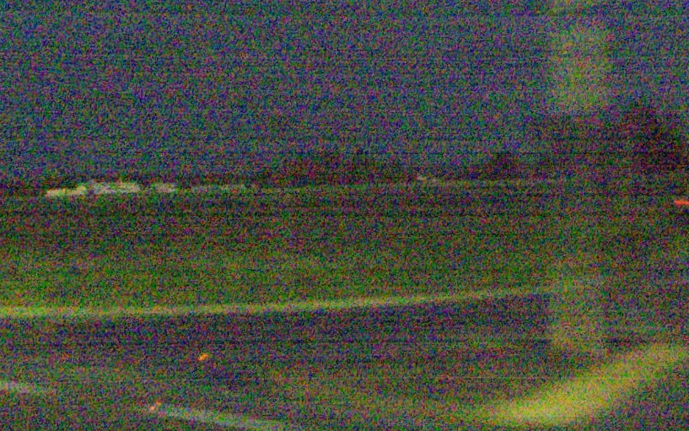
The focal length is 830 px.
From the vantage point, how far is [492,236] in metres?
21.2

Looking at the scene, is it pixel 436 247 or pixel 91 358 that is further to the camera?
pixel 436 247

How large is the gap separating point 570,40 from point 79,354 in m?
6.28

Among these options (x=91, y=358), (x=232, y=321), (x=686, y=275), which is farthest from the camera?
(x=686, y=275)

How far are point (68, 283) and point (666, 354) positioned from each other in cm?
1114

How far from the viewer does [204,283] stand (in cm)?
1534

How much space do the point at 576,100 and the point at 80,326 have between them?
7822 mm

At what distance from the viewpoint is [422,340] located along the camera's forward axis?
32.8 ft

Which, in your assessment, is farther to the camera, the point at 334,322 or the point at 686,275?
the point at 686,275

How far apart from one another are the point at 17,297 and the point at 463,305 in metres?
7.50

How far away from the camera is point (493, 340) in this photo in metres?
8.80

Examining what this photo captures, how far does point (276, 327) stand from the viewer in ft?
38.5

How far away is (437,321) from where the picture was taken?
38.4ft

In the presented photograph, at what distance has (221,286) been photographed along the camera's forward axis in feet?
49.9

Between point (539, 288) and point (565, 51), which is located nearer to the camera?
point (565, 51)

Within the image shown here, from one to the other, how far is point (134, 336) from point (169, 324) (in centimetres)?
119

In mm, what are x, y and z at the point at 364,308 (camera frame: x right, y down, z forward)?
(378, 1473, 13794)

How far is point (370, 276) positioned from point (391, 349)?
6666 mm

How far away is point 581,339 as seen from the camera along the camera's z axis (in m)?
8.53

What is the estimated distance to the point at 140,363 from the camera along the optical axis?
9.10 metres

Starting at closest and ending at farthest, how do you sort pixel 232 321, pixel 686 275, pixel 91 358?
pixel 91 358 < pixel 232 321 < pixel 686 275

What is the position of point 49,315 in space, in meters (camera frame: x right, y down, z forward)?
(-4.55, 1.49, 13.80)

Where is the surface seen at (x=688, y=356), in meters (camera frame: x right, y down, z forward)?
(3.61, 1.42, 8.31)
